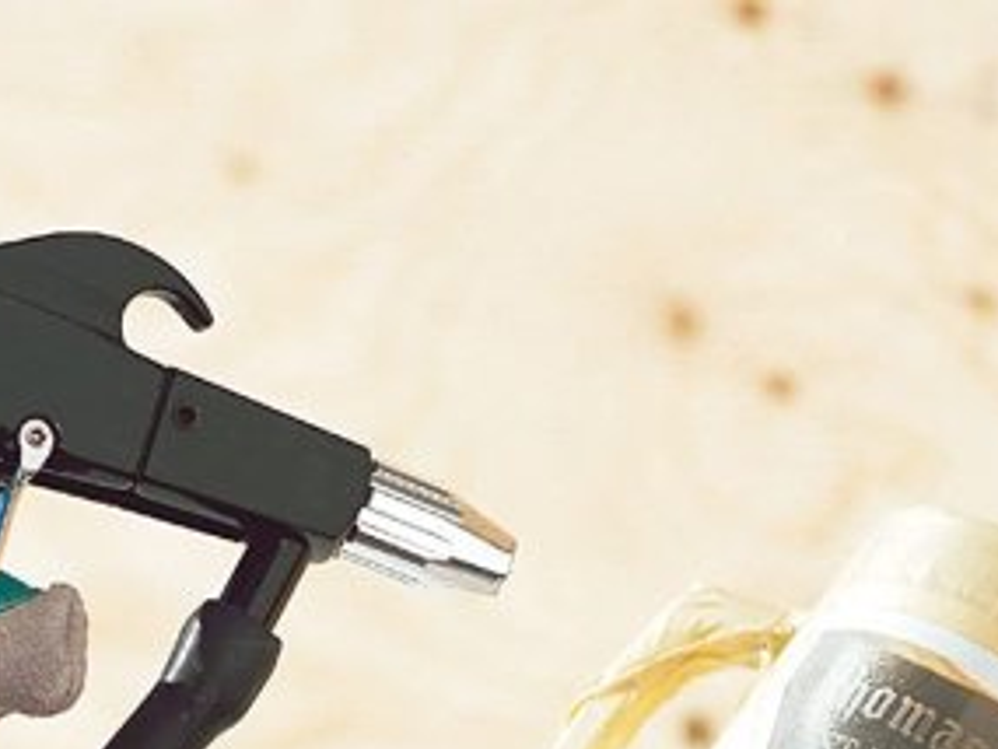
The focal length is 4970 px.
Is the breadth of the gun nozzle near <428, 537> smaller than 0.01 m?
Nope.
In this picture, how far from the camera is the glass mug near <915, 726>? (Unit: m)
1.21 m.
